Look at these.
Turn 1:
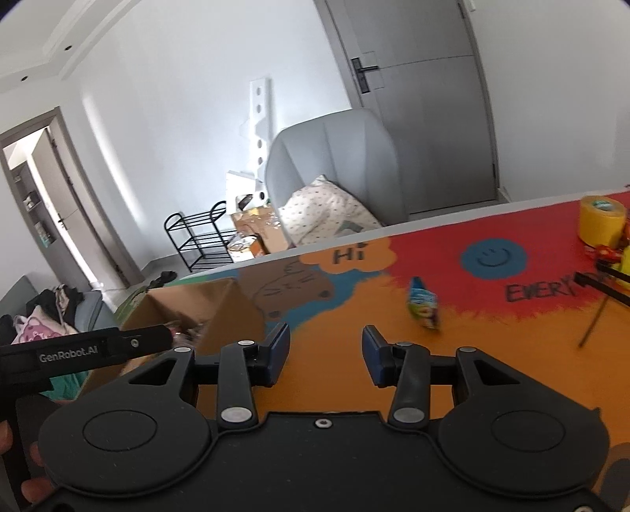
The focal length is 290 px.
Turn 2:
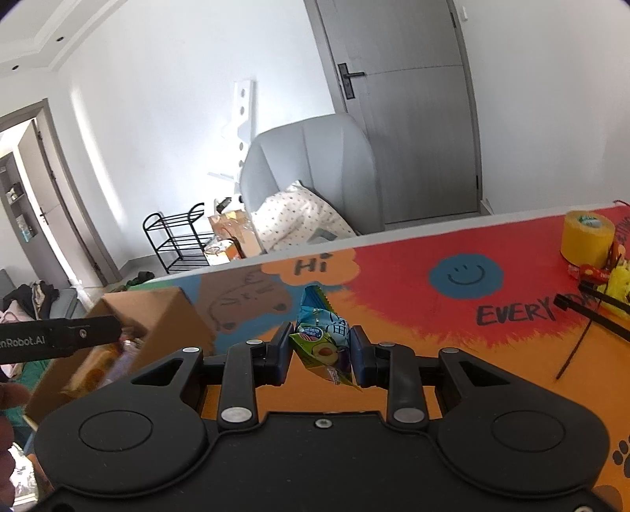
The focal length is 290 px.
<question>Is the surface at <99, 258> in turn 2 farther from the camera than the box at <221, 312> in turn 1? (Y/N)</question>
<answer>Y</answer>
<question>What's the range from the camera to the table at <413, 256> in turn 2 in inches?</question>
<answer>15.4</answer>
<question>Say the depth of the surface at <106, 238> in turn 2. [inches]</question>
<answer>91.2</answer>
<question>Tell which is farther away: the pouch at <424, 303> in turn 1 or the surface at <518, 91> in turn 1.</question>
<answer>surface at <518, 91> in turn 1</answer>
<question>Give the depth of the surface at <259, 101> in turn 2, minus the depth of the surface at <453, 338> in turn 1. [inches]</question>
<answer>53.8</answer>
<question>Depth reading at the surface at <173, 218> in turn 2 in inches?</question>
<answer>86.7</answer>
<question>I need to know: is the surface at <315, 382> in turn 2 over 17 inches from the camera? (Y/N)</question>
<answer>N</answer>
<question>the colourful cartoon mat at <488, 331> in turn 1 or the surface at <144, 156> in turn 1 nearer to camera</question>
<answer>colourful cartoon mat at <488, 331> in turn 1</answer>
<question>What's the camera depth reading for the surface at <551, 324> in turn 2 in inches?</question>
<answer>8.9</answer>
